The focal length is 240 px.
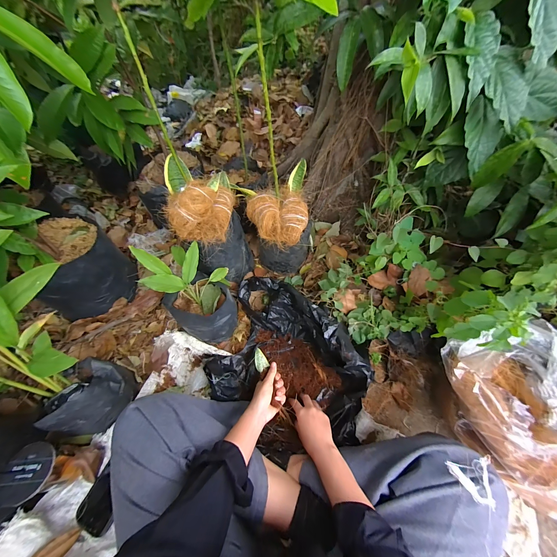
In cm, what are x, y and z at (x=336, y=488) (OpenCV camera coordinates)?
(9.8, 35.3, 39.8)

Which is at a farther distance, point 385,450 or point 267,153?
point 267,153

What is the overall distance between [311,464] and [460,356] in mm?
367

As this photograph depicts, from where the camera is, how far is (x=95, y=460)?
52.8 centimetres

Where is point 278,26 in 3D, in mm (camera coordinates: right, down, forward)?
(1, -465, 437)

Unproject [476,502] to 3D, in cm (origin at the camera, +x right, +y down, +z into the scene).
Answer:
(29.4, 33.3, 35.2)

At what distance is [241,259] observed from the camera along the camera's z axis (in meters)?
0.72

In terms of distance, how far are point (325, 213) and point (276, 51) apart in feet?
1.57

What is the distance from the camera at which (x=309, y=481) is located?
0.45 metres

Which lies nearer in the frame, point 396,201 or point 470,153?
point 470,153

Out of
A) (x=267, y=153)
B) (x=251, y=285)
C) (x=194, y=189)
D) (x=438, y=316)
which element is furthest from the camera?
(x=267, y=153)

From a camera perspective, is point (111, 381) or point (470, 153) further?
point (111, 381)

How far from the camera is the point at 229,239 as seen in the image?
629 mm

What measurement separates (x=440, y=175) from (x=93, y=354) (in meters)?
1.01

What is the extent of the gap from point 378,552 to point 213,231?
0.63 m

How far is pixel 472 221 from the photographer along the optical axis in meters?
0.63

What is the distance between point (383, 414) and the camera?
1.916ft

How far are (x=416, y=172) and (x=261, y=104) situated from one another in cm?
86.0

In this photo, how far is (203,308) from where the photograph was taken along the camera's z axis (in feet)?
2.16

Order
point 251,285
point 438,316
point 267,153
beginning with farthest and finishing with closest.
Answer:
point 267,153
point 251,285
point 438,316

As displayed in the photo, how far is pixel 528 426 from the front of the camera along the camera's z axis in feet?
1.36

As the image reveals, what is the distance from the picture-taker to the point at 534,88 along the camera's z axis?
1.434 feet

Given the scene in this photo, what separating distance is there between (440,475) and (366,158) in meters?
0.78
